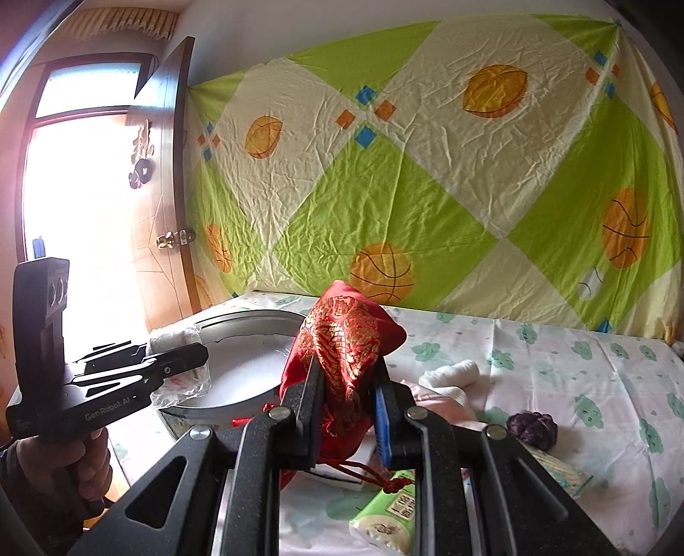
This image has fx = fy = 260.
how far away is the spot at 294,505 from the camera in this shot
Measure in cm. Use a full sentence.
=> The spot at 294,505 lies at roughly 16.5 cm from the camera.
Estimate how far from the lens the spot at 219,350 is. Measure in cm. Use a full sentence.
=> In this image, the depth of the spot at 219,350 is roughly 41.5 cm.
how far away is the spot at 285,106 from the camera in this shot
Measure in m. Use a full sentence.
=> Along the camera's viewing axis, the spot at 285,106 is 0.516 m out.
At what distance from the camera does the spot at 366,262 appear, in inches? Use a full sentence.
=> From where the picture was taken, the spot at 366,262 is about 22.0 in away.
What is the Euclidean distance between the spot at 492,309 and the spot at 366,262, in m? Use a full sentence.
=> The distance of the spot at 492,309 from the spot at 366,262 is about 0.286 m.
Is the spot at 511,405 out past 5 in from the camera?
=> Yes
